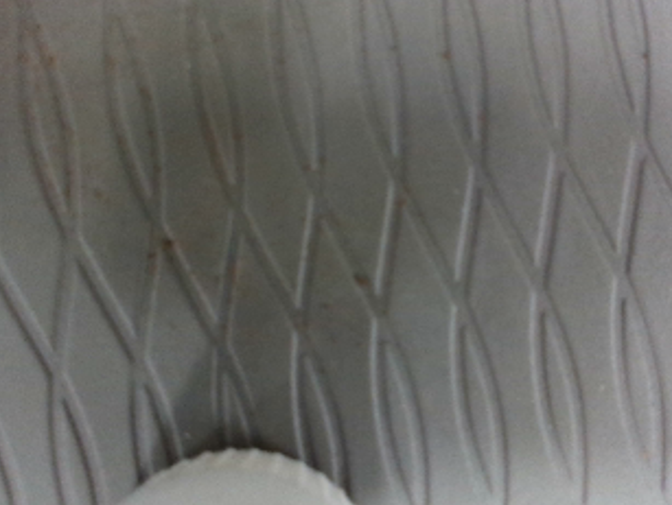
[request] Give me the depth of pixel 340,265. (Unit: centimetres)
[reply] 8.2 centimetres.
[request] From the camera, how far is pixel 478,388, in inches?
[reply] 3.3 inches.
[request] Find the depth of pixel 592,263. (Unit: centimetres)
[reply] 8.2 centimetres.
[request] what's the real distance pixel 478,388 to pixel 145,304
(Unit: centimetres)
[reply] 4.2 centimetres.
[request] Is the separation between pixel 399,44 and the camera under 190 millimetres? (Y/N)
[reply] Y.
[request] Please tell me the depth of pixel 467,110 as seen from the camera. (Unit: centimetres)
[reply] 8.1 centimetres.
